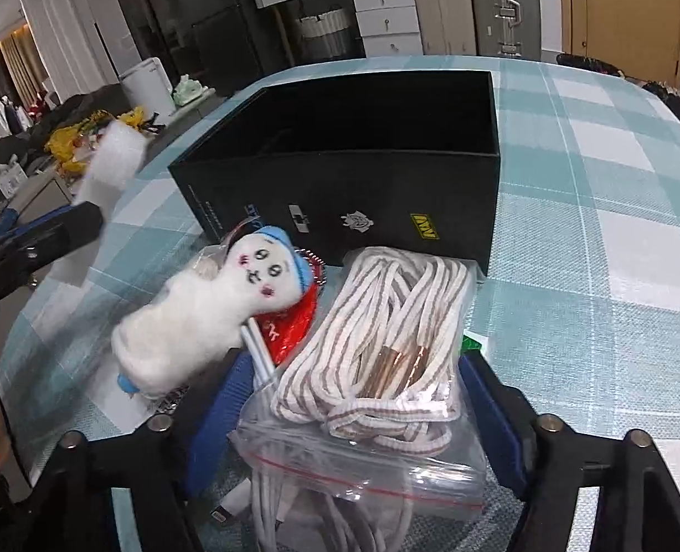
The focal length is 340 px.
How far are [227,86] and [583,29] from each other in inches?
99.35

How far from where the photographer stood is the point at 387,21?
1460mm

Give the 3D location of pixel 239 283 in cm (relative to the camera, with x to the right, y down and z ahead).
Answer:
(-3.8, 0.3, 12.5)

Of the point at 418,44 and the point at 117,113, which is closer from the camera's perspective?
the point at 117,113

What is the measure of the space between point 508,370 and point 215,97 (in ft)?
3.989

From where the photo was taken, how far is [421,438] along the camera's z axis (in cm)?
9.0

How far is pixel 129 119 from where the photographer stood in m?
0.764

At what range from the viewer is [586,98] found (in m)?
0.286

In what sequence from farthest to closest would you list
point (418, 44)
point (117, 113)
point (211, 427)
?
point (418, 44)
point (117, 113)
point (211, 427)

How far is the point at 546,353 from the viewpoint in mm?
131

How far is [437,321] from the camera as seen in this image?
11.8 cm

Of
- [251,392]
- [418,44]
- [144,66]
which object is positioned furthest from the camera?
[418,44]

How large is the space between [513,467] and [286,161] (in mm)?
142

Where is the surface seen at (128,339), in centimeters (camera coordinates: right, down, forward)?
(-7.6, 2.3, 10.3)

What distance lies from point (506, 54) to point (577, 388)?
1847mm

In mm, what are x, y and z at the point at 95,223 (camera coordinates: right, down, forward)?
(-115, -23, 128)

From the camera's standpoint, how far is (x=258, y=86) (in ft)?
1.706

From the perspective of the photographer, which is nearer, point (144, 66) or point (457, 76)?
point (457, 76)

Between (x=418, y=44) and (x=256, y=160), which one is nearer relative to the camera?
(x=256, y=160)

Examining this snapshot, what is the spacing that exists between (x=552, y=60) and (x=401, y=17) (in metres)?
0.993

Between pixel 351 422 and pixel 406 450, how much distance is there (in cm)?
1.9

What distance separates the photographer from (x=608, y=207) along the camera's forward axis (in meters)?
0.175

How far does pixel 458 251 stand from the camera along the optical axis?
0.154 m
